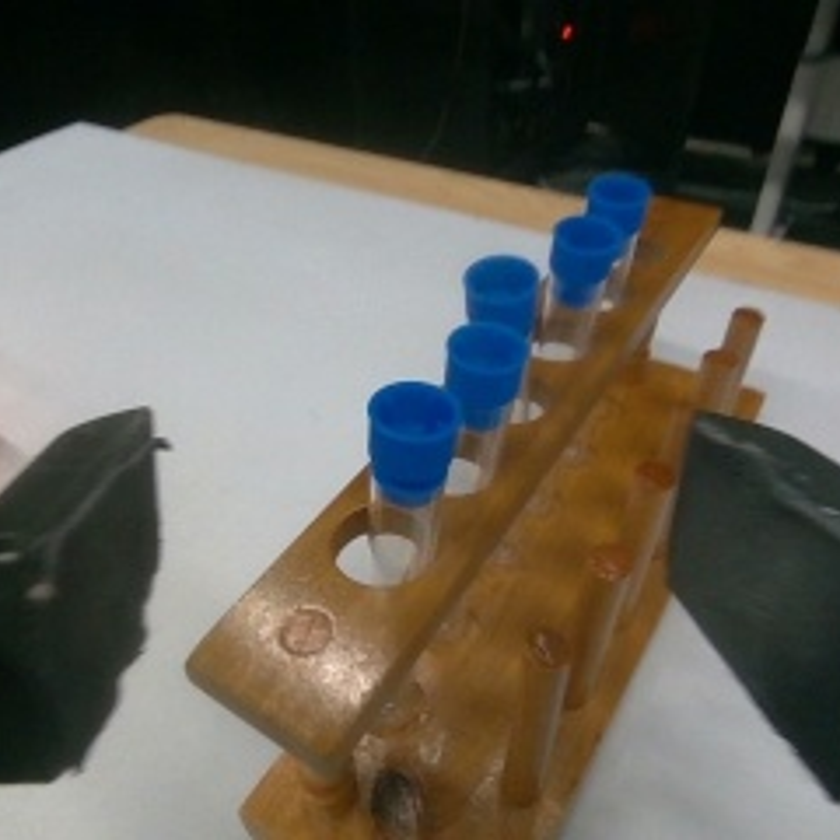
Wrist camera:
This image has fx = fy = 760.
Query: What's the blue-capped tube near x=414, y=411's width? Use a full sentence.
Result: A grasp on the blue-capped tube near x=414, y=411 requires a jaw opening of about 1.3 cm.
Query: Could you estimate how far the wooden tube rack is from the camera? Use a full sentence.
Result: Seen from the camera, the wooden tube rack lies at a depth of 13.9 cm.
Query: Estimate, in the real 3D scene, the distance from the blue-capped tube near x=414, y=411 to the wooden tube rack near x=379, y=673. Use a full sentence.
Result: Between the blue-capped tube near x=414, y=411 and the wooden tube rack near x=379, y=673, the distance is 4.9 cm.
